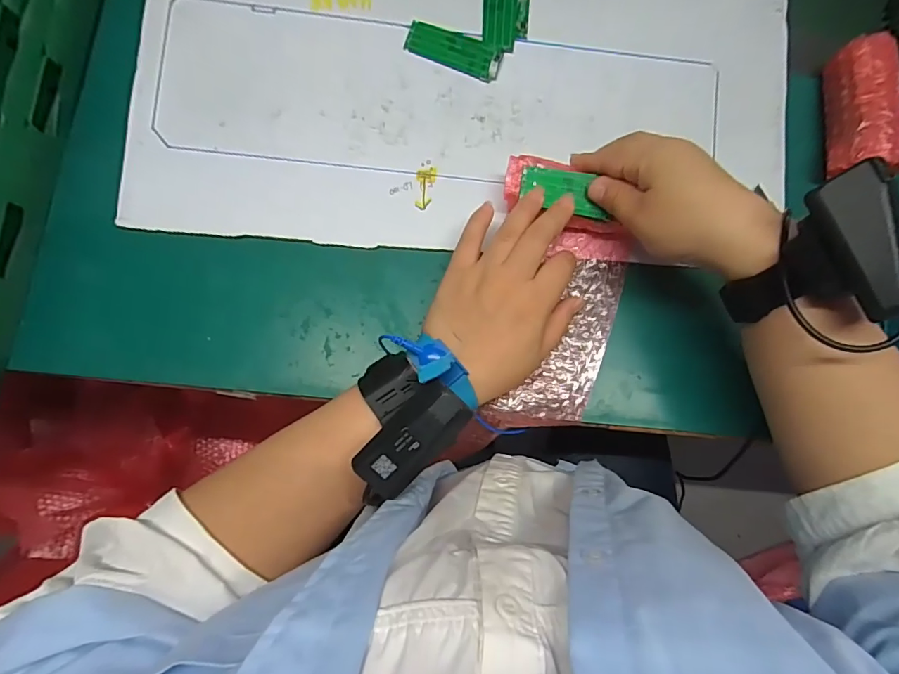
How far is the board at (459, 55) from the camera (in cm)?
35.6
